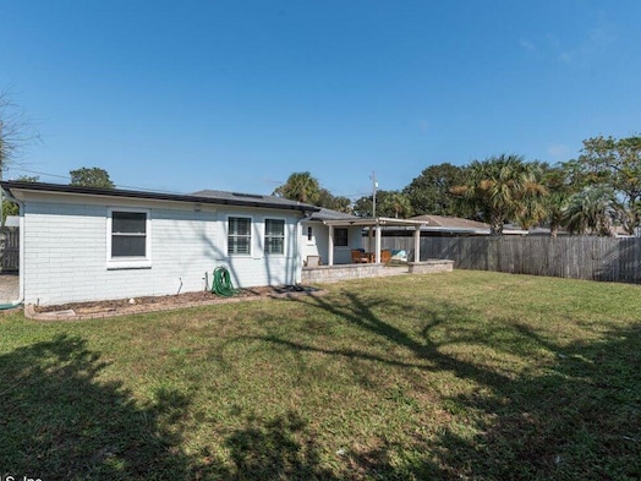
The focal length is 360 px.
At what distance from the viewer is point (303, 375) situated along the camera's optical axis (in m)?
4.24

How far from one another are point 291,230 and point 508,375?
7.92 meters

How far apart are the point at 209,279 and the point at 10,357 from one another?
5.53m

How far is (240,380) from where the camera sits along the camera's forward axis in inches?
158

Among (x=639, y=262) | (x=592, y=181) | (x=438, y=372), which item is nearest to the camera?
(x=438, y=372)

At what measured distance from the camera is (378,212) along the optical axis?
150ft

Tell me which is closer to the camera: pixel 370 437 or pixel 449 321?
pixel 370 437

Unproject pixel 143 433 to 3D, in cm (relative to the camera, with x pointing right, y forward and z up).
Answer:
(-146, 286, -159)

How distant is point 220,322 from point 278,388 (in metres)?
3.10

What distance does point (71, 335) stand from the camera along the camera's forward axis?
5.37 m

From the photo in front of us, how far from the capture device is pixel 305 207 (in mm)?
11448

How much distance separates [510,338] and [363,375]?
3.17 meters

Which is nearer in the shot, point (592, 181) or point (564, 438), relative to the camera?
point (564, 438)

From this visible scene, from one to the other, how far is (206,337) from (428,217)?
25403 mm

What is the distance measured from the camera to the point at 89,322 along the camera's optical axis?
6.21 m

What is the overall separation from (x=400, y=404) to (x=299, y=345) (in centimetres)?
207

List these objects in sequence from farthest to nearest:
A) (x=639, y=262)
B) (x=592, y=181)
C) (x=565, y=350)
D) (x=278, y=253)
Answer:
(x=592, y=181)
(x=639, y=262)
(x=278, y=253)
(x=565, y=350)

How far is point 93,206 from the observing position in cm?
776

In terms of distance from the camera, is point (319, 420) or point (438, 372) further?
point (438, 372)

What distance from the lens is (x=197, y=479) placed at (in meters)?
2.38

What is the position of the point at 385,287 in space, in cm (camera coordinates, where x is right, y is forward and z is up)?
(212, 1199, -154)

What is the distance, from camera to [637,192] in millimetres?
22558

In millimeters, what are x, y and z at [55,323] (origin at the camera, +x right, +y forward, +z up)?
(-4648, 6022, -1462)
